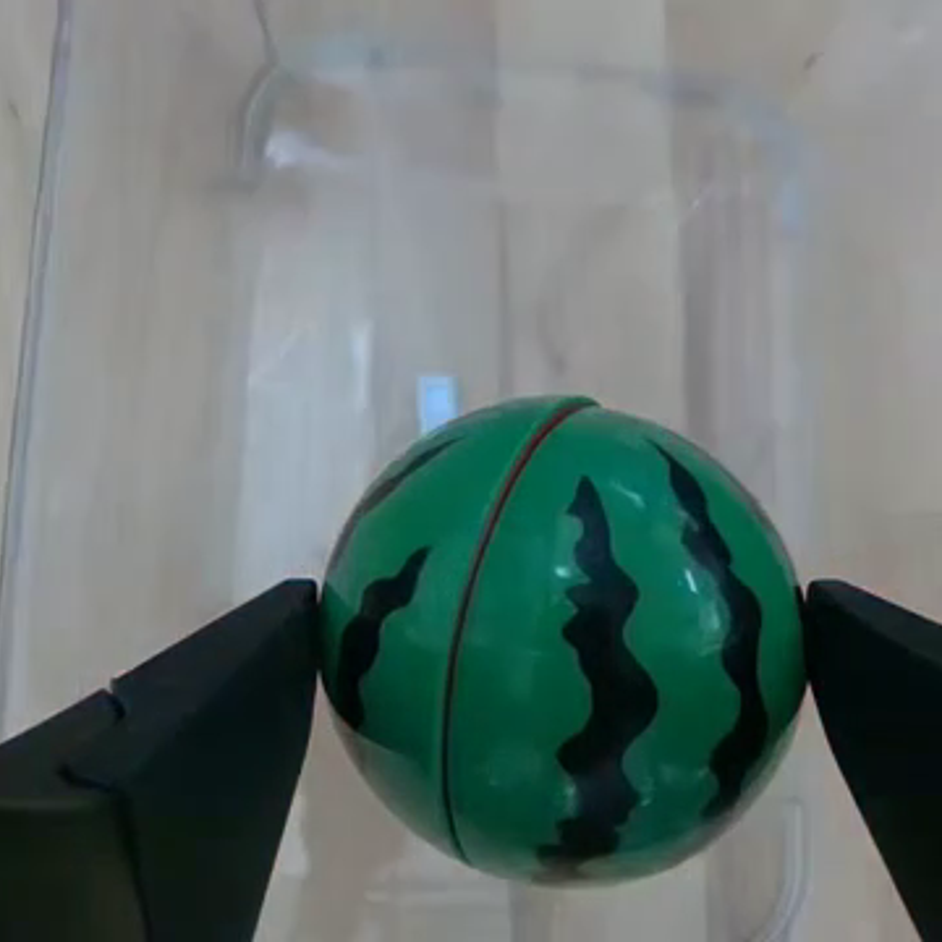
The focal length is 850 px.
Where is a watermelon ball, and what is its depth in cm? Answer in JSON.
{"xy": [561, 645], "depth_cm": 8.4}
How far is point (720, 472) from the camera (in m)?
0.103
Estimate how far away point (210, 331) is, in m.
0.200
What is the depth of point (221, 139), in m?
0.205
